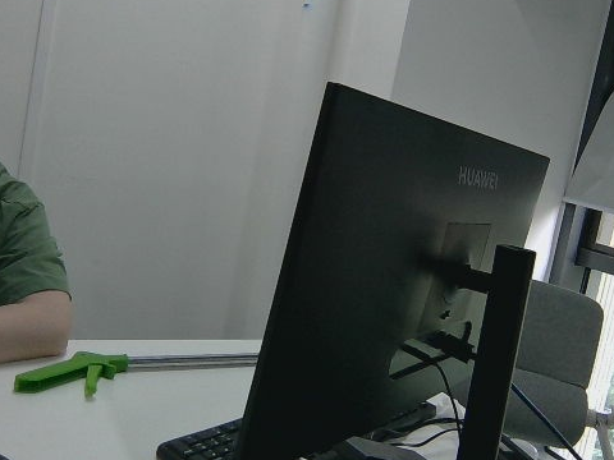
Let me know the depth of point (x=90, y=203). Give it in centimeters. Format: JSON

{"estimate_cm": 216.9}

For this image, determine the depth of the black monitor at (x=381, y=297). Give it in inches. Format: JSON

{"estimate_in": 21.3}

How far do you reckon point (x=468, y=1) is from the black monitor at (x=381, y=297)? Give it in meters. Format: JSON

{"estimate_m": 1.634}

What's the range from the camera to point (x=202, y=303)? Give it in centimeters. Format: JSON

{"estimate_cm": 245.7}

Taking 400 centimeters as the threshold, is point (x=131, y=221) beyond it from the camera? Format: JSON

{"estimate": false}

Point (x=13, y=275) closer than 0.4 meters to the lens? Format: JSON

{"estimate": false}

